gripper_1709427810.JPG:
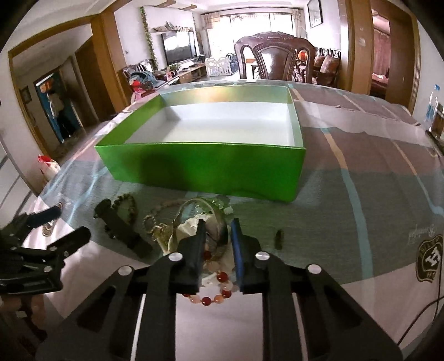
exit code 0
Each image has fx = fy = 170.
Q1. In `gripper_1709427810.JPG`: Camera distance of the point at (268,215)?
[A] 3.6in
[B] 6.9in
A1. B

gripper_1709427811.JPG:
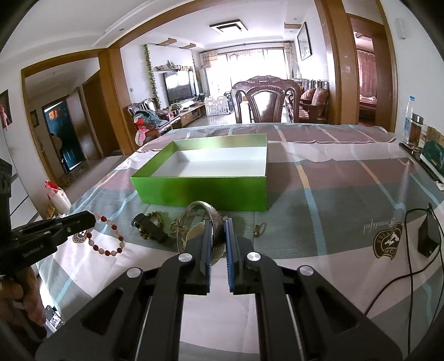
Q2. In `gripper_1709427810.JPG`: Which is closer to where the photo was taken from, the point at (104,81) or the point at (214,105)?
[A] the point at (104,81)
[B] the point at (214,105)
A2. B

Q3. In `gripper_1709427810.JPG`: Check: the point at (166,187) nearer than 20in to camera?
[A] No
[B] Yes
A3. B

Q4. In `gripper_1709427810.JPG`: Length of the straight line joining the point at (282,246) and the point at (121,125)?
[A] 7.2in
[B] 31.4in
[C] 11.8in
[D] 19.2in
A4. C

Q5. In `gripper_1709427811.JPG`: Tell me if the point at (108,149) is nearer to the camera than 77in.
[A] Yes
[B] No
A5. B

